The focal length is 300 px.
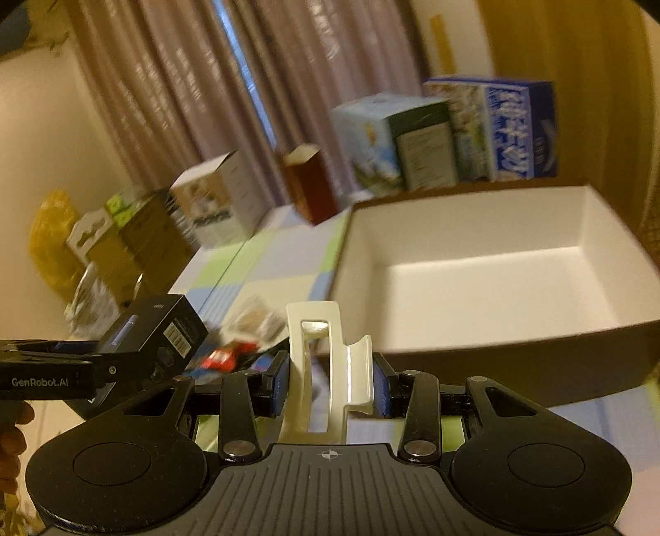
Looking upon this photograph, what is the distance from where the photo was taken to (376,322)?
39.6cm

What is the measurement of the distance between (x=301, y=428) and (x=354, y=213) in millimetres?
326

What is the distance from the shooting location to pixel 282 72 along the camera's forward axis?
116.8 cm

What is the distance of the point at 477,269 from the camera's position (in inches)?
15.80

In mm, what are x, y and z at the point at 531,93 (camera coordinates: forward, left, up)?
(331, -312, 297)

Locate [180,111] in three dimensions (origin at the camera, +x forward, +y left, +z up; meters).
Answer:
(1.318, 0.790, 0.928)

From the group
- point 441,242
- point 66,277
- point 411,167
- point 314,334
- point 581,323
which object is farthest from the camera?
point 66,277

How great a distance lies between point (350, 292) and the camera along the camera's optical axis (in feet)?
1.115

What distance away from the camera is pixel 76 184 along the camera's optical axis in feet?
4.362

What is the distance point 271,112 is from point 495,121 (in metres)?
1.164

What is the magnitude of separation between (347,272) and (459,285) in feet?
0.549

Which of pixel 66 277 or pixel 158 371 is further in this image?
pixel 66 277

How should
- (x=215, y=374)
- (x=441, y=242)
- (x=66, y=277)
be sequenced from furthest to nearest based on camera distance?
(x=66, y=277), (x=441, y=242), (x=215, y=374)

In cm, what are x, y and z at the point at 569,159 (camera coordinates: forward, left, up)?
(51.8, -56.5, 29.9)

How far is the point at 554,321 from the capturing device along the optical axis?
297 millimetres

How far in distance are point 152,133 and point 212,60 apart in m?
0.610

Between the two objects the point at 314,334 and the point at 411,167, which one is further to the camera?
the point at 411,167

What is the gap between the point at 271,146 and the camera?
1419mm

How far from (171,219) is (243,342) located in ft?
4.078

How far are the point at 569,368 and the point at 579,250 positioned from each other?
275 mm

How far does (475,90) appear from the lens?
1.395 ft

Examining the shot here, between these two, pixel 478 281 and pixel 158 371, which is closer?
pixel 158 371

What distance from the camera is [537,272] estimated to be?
1.175 ft
